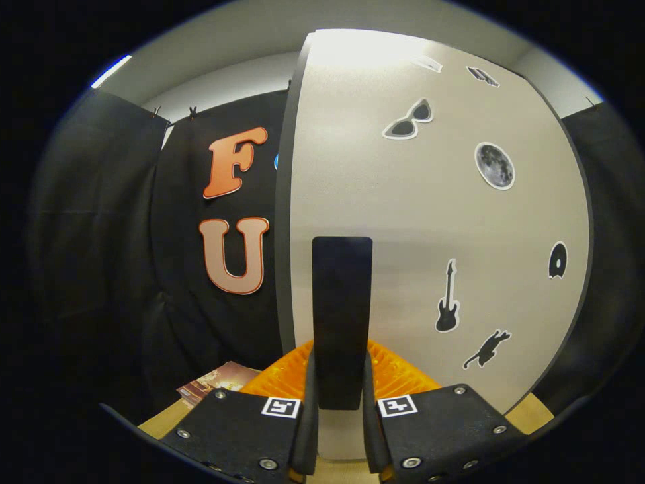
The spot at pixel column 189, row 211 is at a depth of 71.5 centimetres.
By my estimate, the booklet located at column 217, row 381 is 41.4 centimetres from the camera.
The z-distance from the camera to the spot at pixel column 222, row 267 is 66.2 centimetres.
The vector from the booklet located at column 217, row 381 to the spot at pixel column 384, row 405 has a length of 58.2 centimetres.
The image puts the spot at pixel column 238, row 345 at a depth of 65.8 centimetres.
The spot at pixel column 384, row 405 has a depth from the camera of 5.6 centimetres.
